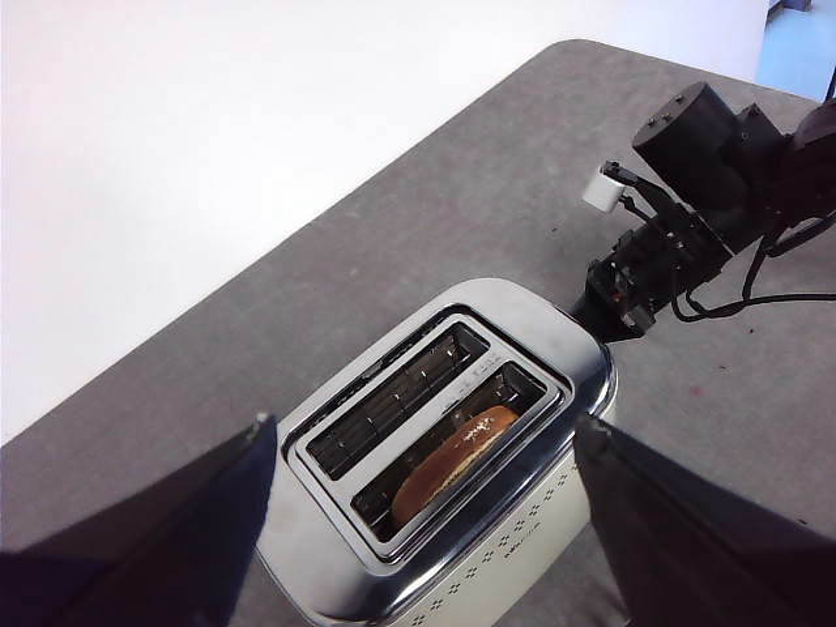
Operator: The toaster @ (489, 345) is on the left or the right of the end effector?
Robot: right
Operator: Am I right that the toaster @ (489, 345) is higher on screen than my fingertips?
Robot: yes
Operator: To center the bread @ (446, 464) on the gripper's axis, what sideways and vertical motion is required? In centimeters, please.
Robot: 1.1 right, 14.2 down
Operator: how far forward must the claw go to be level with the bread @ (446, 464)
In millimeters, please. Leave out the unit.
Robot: 194
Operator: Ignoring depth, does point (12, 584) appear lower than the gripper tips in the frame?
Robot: yes
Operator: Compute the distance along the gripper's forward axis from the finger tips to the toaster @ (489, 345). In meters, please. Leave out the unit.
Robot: 0.269
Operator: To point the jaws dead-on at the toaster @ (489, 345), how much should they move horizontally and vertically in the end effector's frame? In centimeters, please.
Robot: 4.3 right, 9.5 down
